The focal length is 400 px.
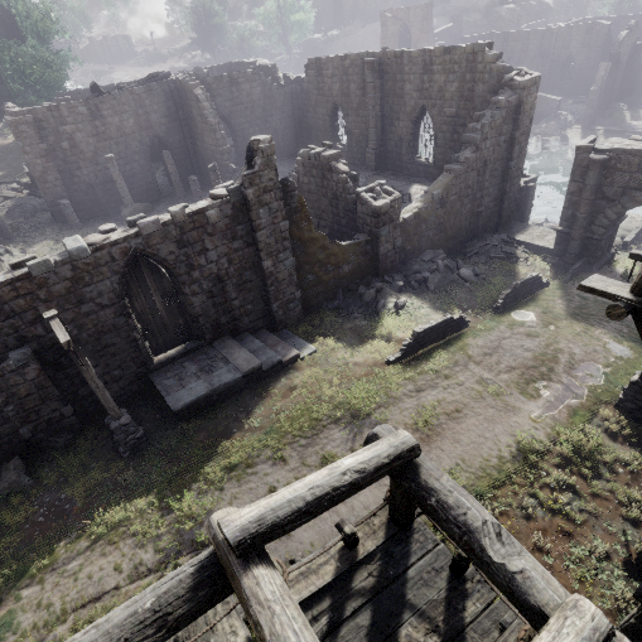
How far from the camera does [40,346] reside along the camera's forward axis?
11369mm

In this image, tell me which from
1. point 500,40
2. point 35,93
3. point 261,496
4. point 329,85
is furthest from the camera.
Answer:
point 500,40

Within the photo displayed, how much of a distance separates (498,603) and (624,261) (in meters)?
20.4

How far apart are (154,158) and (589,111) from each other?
43751 mm

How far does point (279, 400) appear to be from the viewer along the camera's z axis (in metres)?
13.1

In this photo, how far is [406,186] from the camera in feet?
84.7

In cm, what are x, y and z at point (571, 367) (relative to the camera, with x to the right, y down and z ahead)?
(822, 155, 1309)

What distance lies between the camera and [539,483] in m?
9.84

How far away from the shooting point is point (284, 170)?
32.3 meters

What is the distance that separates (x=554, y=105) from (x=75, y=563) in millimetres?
56344

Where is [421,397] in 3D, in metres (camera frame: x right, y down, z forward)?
(3.13, 2.41, 12.38)

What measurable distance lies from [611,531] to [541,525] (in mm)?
1447

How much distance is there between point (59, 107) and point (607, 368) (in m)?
31.5

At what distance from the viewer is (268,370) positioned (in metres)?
13.9

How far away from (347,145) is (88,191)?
61.0ft

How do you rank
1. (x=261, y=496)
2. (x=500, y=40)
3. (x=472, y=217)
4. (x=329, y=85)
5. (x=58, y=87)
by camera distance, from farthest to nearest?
1. (x=500, y=40)
2. (x=58, y=87)
3. (x=329, y=85)
4. (x=472, y=217)
5. (x=261, y=496)

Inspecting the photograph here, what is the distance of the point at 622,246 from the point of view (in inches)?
963

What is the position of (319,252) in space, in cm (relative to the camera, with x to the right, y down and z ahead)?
(-5, -268, 1626)

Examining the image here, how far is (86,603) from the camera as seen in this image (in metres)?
8.42

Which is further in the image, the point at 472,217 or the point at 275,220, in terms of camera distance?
the point at 472,217

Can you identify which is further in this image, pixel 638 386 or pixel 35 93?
pixel 35 93

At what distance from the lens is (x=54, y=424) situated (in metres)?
12.2
